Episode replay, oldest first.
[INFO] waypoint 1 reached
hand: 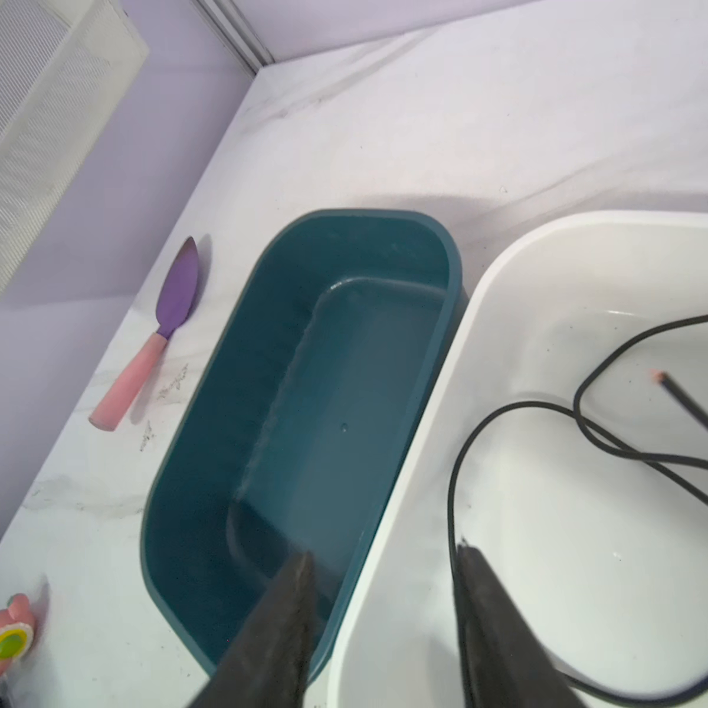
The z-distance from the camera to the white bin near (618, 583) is 174 mm.
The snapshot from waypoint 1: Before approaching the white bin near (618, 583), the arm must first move 106 mm right and 79 mm down.
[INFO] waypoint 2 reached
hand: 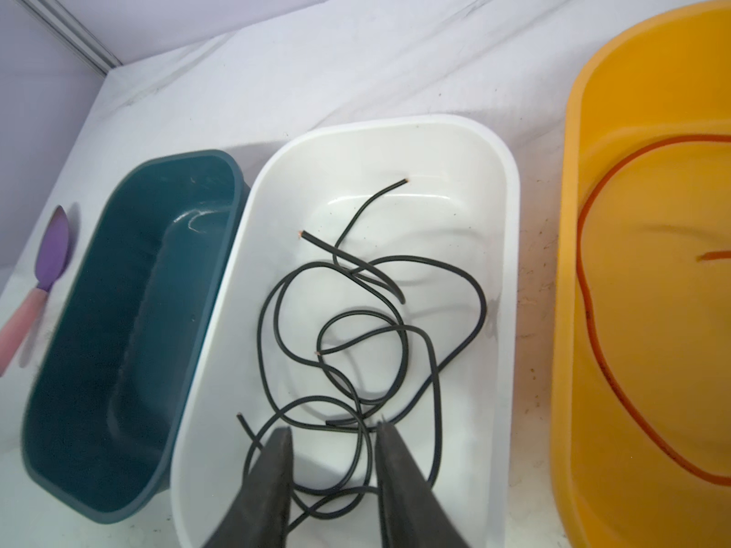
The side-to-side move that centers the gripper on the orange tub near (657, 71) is 171 mm right.
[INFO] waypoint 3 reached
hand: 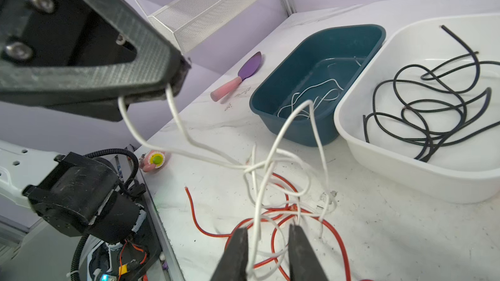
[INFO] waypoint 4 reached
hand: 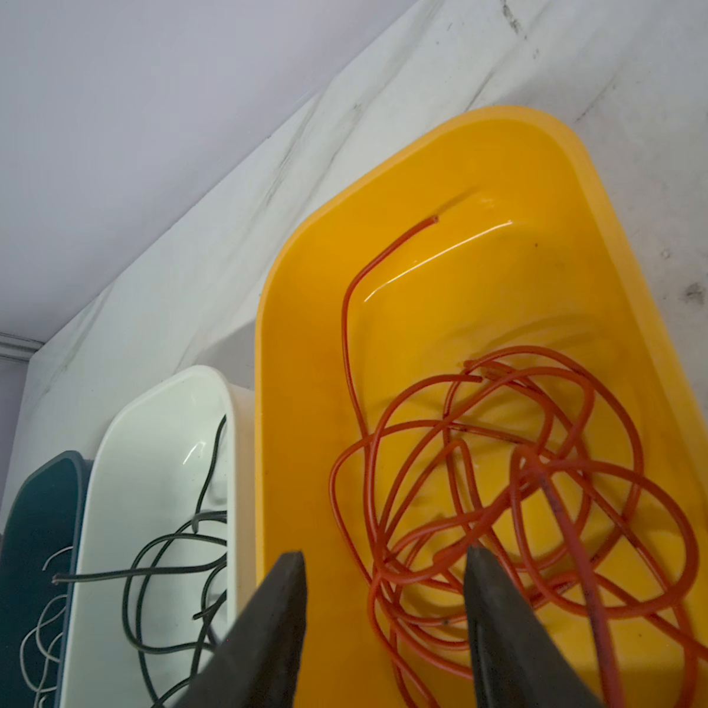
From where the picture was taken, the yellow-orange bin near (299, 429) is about 202 mm away.
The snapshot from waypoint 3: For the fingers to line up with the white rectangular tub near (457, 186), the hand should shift 162 mm right.
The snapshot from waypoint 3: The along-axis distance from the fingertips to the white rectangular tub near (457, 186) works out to 70 mm.
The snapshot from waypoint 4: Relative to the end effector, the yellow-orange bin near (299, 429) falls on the left.
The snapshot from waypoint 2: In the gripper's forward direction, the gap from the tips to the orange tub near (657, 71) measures 121 mm.
